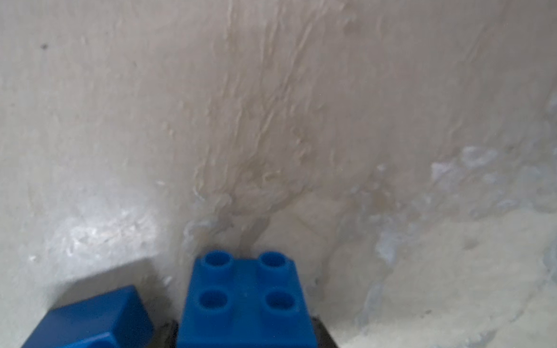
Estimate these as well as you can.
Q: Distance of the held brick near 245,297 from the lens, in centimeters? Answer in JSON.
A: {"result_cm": 8.7}
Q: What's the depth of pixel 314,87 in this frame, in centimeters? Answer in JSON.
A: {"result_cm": 9.0}
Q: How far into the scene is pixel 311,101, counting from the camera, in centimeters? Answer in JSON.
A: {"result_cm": 9.1}
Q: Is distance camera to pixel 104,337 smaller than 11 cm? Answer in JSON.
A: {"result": true}
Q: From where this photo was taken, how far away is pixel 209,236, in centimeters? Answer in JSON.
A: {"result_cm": 10.0}
